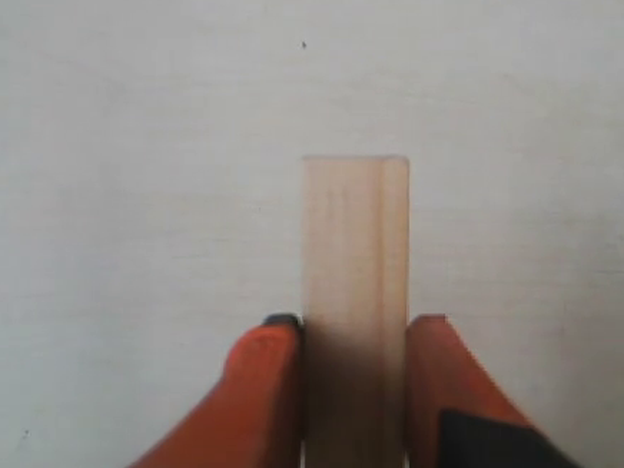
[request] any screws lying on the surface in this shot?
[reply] No, there are no screws visible on the surface.
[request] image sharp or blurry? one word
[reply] Blurry
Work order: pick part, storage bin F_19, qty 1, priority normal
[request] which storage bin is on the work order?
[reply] The work order lists storage bin F_19.
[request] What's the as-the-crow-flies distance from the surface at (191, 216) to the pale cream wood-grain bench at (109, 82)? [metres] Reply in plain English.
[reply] The distance separating the surface at (191, 216) and the pale cream wood-grain bench at (109, 82) is roughly 0.058 m.
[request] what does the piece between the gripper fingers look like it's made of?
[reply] It looks like it's made of wood.
